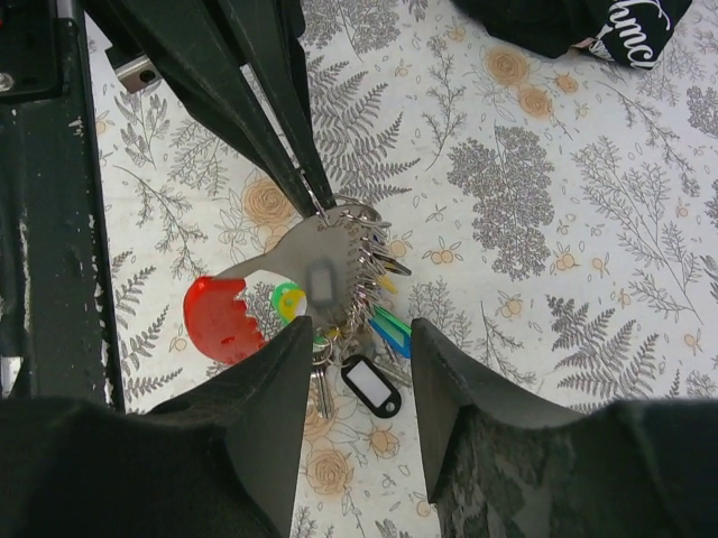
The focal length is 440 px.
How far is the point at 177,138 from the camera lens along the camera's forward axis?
1.060ft

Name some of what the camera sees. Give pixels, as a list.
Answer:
- keyring (346, 209)

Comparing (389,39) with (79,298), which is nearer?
(79,298)

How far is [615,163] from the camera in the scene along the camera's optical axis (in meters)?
0.363

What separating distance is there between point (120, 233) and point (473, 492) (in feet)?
0.998

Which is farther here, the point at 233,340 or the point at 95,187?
the point at 95,187

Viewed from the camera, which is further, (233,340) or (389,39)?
(389,39)

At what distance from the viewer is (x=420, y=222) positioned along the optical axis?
1.075ft

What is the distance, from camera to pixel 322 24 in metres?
0.367

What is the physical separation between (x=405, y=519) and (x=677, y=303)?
0.260m

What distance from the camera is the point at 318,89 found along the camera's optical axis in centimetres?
34.9

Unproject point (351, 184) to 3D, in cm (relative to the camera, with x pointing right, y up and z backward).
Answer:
(-0.8, 6.7, -33.0)

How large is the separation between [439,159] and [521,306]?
0.129 meters

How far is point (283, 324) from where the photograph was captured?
11.61 inches

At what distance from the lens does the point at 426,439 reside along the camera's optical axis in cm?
11.3

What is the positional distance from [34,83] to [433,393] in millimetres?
369

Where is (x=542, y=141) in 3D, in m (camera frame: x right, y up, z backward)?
(0.148, 0.109, -0.360)

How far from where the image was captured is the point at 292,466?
0.108 m
